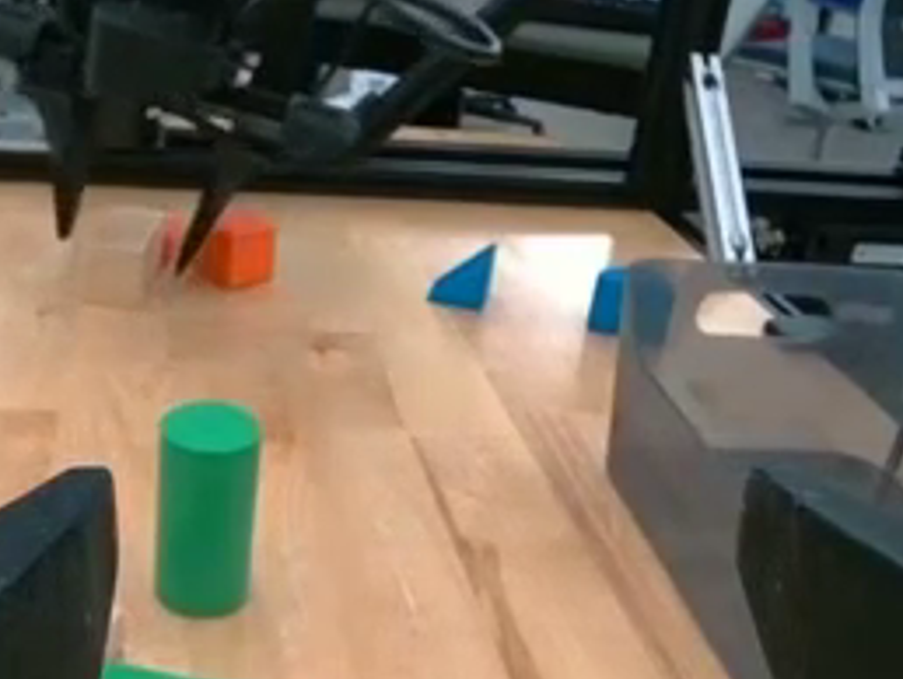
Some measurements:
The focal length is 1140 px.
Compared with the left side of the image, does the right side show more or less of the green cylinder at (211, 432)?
less
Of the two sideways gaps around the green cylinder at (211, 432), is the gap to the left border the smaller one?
yes
